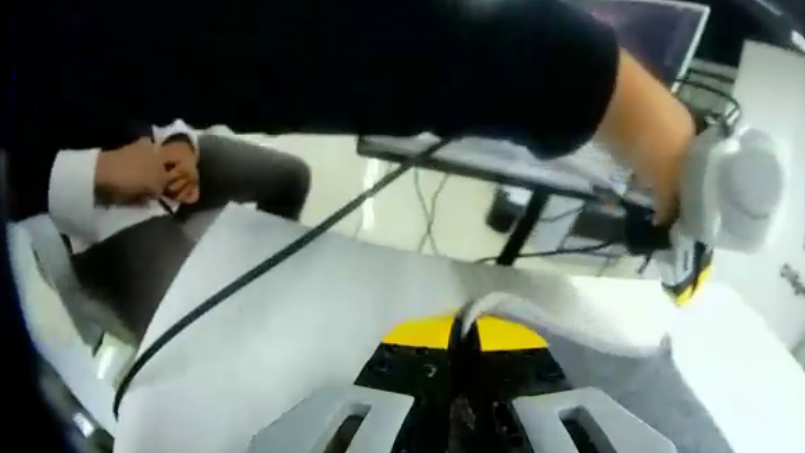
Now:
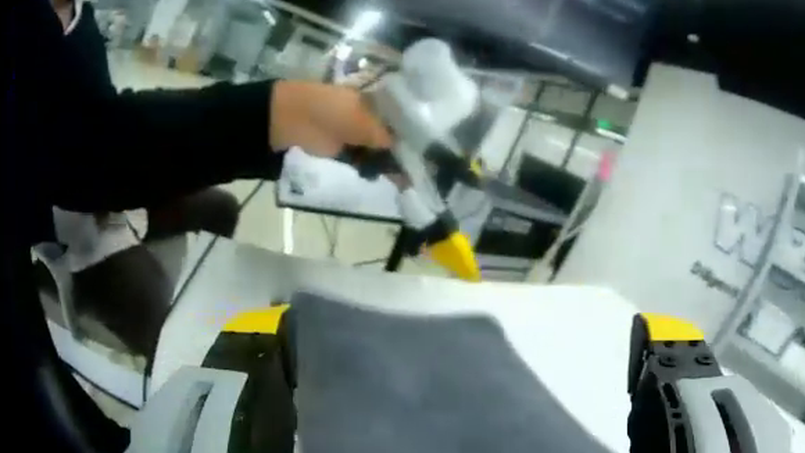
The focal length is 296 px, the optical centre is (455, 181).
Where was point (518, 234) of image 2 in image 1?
[614, 217]
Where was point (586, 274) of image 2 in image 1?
hidden
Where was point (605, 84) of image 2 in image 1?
[786, 29]
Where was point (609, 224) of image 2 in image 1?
hidden
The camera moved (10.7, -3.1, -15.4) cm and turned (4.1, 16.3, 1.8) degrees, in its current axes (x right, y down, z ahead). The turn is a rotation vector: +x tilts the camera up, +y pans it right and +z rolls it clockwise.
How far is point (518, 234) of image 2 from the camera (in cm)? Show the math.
Match in image 1: (614, 217)
Lens distortion: too large to triangulate
Depth ≈ 273.4 cm
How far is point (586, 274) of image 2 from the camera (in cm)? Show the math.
Match in image 1: hidden, so can't triangulate
Depth ≈ 299.2 cm
